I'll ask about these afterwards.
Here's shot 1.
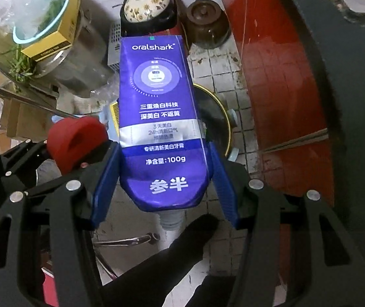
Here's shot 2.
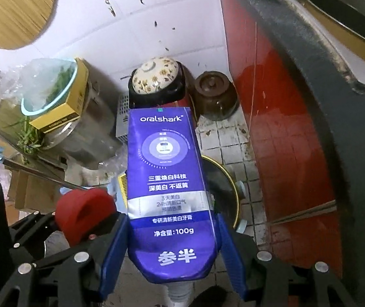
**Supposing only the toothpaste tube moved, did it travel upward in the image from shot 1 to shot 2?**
No

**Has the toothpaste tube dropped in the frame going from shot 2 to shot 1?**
No

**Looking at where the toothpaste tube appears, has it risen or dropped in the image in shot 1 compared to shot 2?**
Risen

